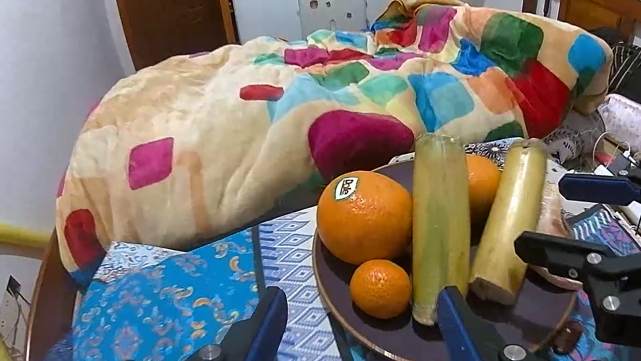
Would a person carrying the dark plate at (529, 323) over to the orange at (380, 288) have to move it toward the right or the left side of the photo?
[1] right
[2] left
2
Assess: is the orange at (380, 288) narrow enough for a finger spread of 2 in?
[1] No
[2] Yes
2
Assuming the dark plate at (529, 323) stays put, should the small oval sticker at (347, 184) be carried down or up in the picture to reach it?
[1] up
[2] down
2
